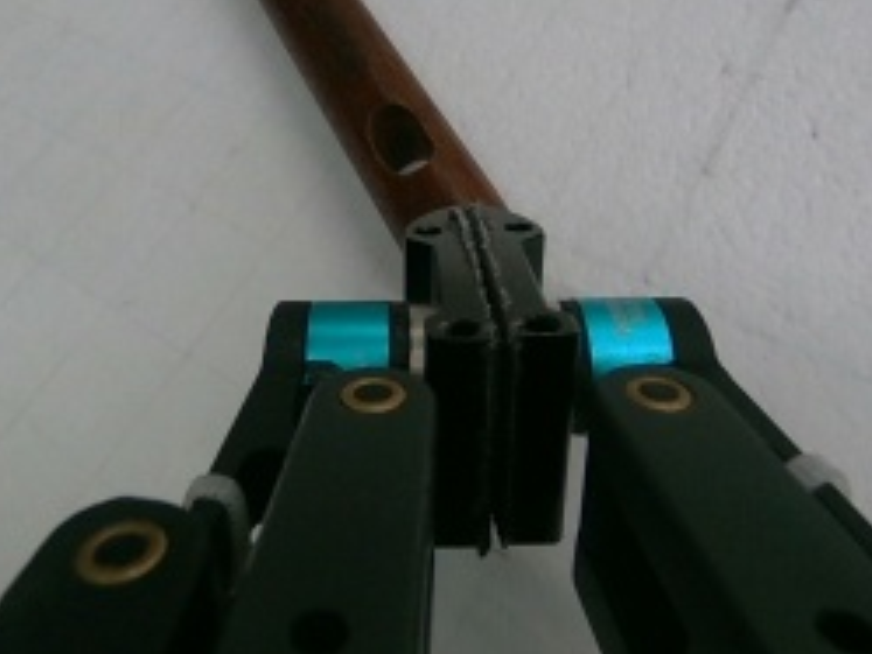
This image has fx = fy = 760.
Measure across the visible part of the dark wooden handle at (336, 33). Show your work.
True span ≈ 1.6 cm
Opposite edges: (298, 61), (367, 13)
Apparent span = sqrt((367 - 298)^2 + (61 - 13)^2) = 84 px
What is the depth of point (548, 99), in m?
0.142
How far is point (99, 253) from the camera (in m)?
0.143
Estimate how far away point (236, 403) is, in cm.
12.2
